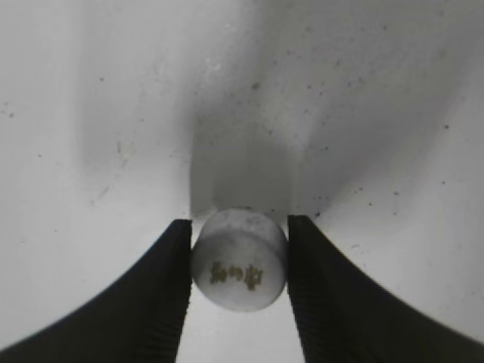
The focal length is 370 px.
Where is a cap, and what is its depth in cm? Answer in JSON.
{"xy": [238, 259], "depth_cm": 10.4}
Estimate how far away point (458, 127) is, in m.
0.103
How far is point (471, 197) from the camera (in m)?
0.111
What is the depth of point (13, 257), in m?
0.145
